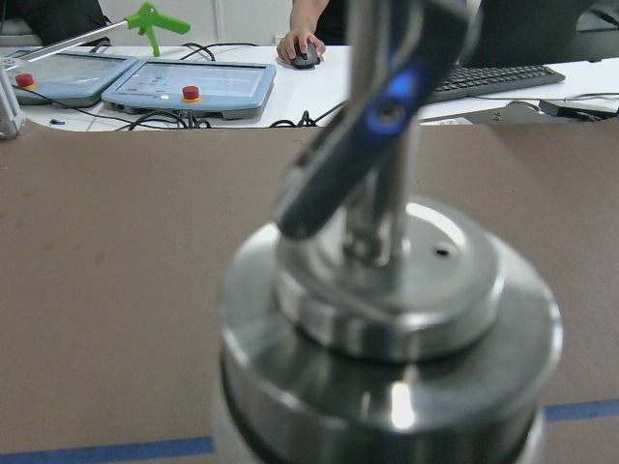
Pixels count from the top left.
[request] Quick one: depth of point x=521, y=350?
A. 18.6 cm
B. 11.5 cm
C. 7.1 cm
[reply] B. 11.5 cm
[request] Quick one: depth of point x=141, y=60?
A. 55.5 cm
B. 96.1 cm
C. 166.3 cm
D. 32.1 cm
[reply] B. 96.1 cm
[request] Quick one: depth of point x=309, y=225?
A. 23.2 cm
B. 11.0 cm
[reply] B. 11.0 cm
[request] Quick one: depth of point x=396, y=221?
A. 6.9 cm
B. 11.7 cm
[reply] B. 11.7 cm
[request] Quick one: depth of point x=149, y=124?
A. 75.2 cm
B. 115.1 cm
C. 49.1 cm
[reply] A. 75.2 cm
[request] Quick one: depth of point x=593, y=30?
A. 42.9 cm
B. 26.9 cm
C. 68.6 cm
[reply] C. 68.6 cm
